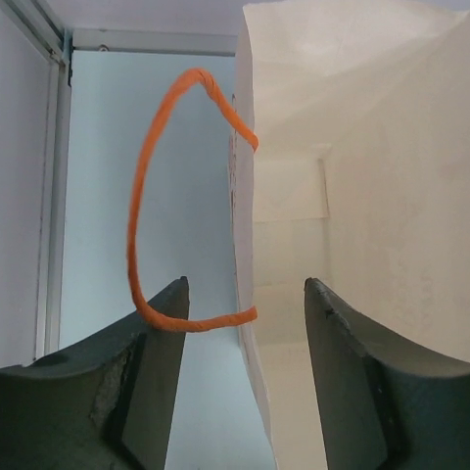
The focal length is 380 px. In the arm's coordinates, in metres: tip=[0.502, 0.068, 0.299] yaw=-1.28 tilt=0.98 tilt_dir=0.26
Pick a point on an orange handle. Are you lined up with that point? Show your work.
Orange handle: pixel (151, 317)
Where the gripper would land if lowered straight down: (237, 278)
Offset right in the picture ≈ -0.026 m
Offset up in the picture ≈ -0.008 m
Picture right, in the arm's axes = (cos(yaw), sin(yaw)) = (cos(-1.28), sin(-1.28)) = (0.287, -0.958)
Picture up, in the arm's axes = (-sin(yaw), cos(yaw)) = (0.958, 0.287)
Move = offset right * picture right + offset up * picture up = -0.026 * (0.287, -0.958) + (-0.008) * (0.958, 0.287) = (-0.015, 0.023) m
Goal = tip + move = (0.502, 0.068) + (-0.015, 0.023) = (0.487, 0.091) m
Distance to move = sqrt((-0.015)^2 + 0.023^2) = 0.027 m
Lined up (within 0.02 m)? 0.027 >= 0.02, so no
